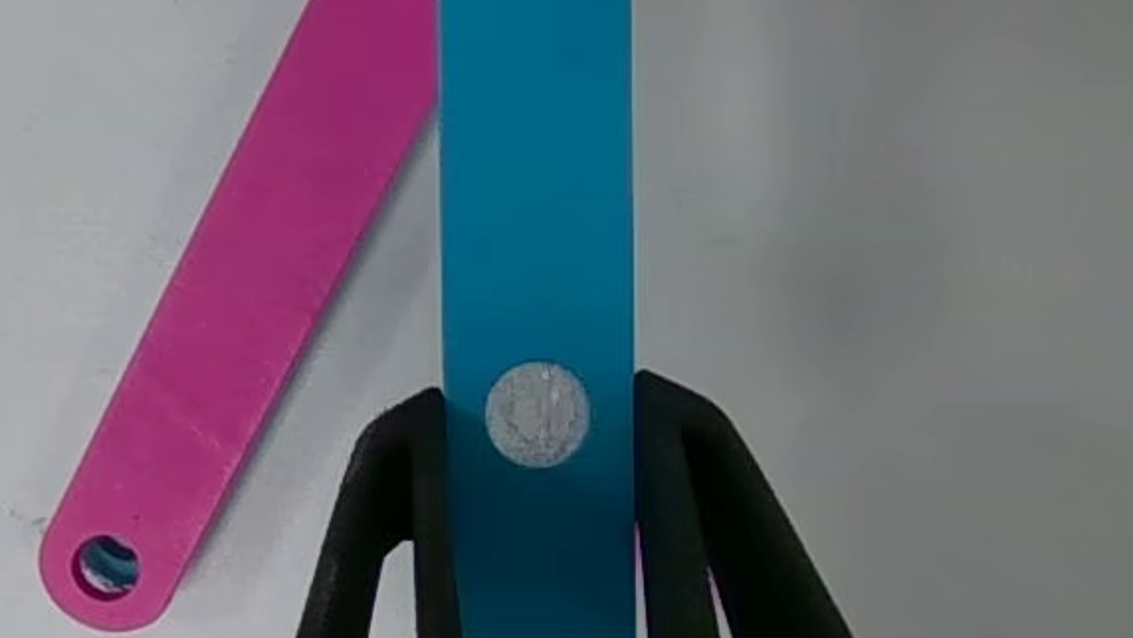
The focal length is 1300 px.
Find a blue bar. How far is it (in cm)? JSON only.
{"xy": [537, 113], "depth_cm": 12.3}
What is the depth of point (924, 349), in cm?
17.9
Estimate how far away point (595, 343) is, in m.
0.125
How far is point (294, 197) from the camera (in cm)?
16.7
